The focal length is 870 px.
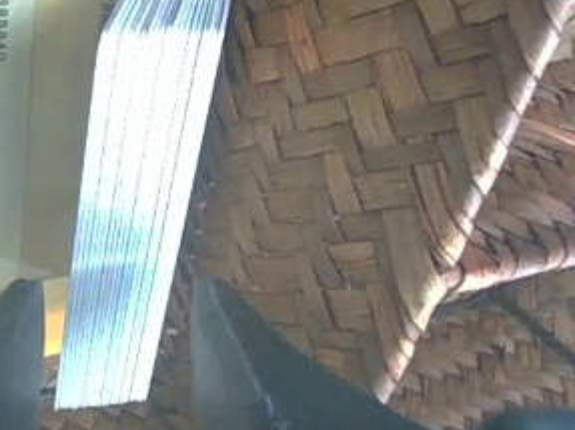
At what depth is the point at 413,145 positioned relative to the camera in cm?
16.0

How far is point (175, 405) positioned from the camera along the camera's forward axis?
0.790ft

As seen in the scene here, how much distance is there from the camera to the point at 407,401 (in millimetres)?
283

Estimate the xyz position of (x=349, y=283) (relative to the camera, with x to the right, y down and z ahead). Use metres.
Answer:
(0.011, 0.013, 0.177)

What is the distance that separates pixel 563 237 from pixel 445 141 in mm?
47

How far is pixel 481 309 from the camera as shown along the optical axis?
330mm

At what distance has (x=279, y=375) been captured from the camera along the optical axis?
99 millimetres

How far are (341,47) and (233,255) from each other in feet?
0.20

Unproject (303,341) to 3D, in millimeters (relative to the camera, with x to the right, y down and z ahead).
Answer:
(2, 27, 191)

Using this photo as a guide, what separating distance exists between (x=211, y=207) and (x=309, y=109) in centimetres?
4.3

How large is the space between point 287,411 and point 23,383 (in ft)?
0.16

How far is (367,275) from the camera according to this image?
0.17 m

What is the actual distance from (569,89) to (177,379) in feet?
0.46

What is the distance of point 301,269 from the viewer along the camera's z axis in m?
0.19

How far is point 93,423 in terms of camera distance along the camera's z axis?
0.24 metres

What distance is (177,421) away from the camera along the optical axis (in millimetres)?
240

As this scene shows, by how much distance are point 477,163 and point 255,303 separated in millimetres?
71

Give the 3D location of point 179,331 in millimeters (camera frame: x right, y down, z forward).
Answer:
(-29, 31, 231)
